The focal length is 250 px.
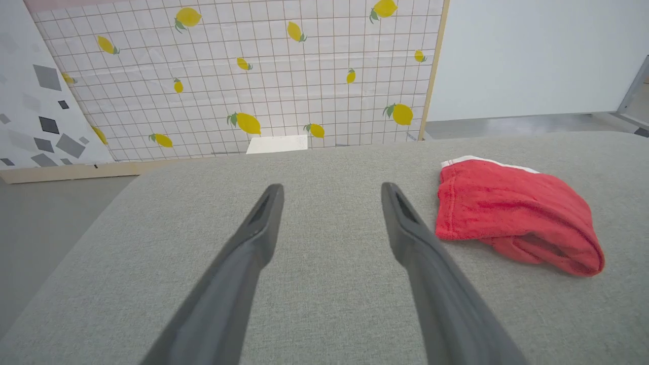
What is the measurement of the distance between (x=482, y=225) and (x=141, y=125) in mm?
1088

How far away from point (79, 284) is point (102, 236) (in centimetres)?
7.4

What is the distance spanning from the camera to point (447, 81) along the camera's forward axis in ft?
3.492

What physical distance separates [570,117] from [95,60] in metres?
2.053

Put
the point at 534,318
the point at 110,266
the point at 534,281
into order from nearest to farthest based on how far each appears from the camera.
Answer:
1. the point at 534,318
2. the point at 534,281
3. the point at 110,266

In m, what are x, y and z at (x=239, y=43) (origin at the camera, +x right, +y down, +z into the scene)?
(-0.264, -0.404, 0.769)

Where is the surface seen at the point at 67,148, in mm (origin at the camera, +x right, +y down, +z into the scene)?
(-1012, -92, 934)

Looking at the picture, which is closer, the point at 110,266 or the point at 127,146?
the point at 110,266

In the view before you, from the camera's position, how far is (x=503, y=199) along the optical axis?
25.6cm

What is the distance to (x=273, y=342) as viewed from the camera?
8.00 inches

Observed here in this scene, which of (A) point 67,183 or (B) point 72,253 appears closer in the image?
(B) point 72,253

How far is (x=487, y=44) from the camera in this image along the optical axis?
0.987 metres

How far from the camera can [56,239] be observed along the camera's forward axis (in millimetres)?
788

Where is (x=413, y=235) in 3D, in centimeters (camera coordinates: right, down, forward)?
(2.8, 2.0, 7.7)

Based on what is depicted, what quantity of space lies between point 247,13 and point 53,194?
3.558ft

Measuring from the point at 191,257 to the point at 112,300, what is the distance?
0.268ft

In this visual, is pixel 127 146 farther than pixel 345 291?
Yes

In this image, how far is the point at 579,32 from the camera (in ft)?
3.194

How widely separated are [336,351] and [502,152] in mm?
420

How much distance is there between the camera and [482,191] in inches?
10.95

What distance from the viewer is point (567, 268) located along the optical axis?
22.6 centimetres

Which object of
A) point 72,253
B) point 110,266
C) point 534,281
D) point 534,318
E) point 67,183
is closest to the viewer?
point 534,318

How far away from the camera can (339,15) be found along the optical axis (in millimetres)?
745
